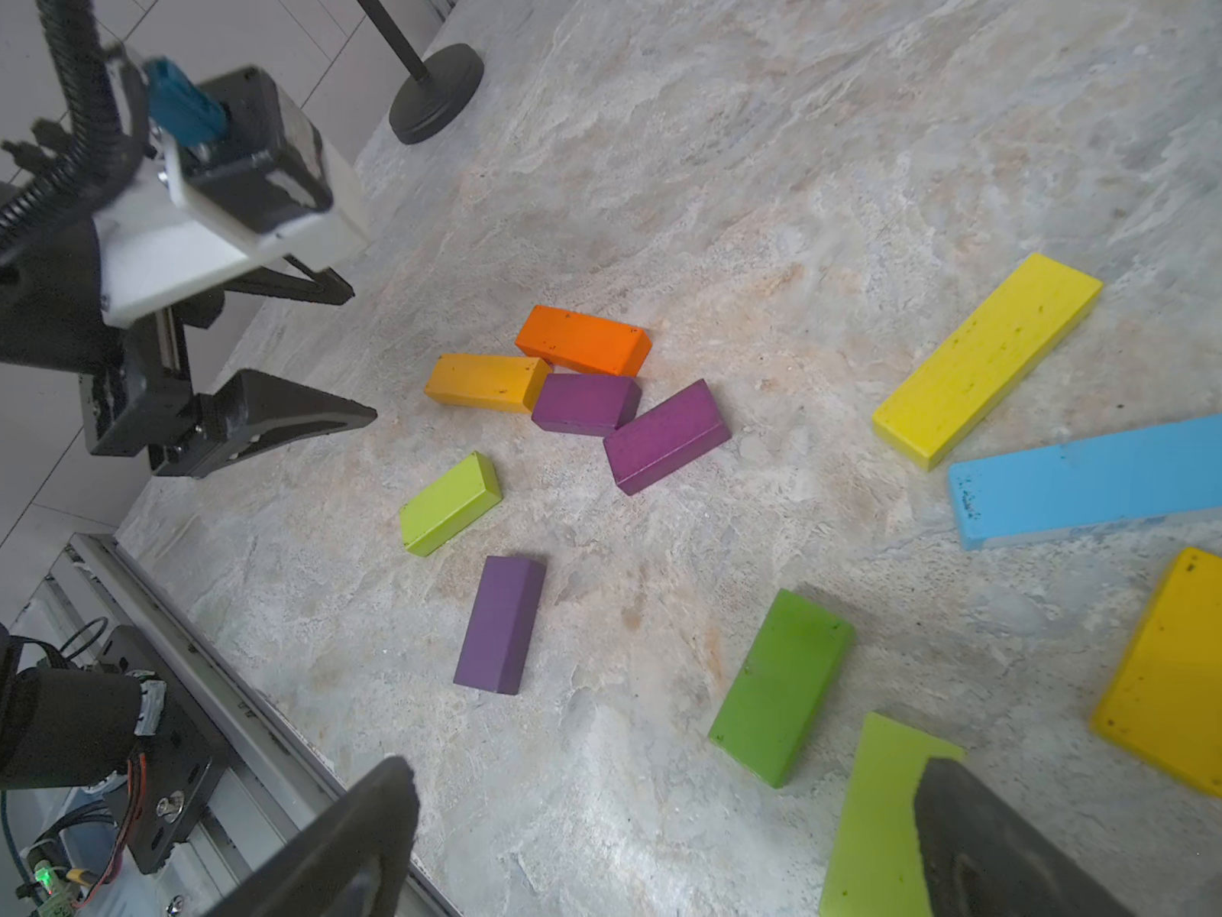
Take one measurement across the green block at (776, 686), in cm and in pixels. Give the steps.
Real size ≈ 3.0 cm
Opposite edges: (740, 669), (818, 706)
Size in pixels = √((818 − 740)² + (706 − 669)²) = 86 px
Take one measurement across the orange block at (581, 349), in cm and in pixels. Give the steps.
Real size ≈ 3.4 cm
Opposite edges: (576, 371), (590, 315)
Size in pixels = √((590 − 576)² + (371 − 315)²) = 58 px
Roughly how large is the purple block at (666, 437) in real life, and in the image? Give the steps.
Real size ≈ 6.0 cm
Opposite edges: (612, 470), (717, 407)
Size in pixels = √((717 − 612)² + (470 − 407)²) = 122 px
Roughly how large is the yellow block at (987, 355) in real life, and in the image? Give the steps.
Real size ≈ 9.5 cm
Opposite edges: (896, 447), (1073, 269)
Size in pixels = √((1073 − 896)² + (447 − 269)²) = 251 px
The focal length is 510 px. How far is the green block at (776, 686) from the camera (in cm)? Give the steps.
Depth = focal length × real size / size in pixels = 510 × 3.0 / 86 = 17.8 cm
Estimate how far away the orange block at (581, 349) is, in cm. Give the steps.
Depth = focal length × real size / size in pixels = 510 × 3.4 / 58 = 29.9 cm
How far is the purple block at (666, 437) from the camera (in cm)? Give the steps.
Depth = focal length × real size / size in pixels = 510 × 6.0 / 122 = 25.1 cm
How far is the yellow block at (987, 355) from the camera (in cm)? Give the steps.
Depth = focal length × real size / size in pixels = 510 × 9.5 / 251 = 19.3 cm
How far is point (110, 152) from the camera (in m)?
0.146
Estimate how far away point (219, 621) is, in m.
0.377
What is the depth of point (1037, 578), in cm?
18.2
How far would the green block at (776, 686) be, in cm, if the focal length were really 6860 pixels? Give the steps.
Depth = focal length × real size / size in pixels = 6860 × 3.0 / 86 = 239.3 cm
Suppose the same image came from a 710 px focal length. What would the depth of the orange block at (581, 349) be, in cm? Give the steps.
Depth = focal length × real size / size in pixels = 710 × 3.4 / 58 = 41.6 cm
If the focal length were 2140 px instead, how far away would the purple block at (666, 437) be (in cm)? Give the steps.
Depth = focal length × real size / size in pixels = 2140 × 6.0 / 122 = 105.2 cm
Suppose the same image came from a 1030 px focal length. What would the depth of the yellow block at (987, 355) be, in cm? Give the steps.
Depth = focal length × real size / size in pixels = 1030 × 9.5 / 251 = 39.0 cm
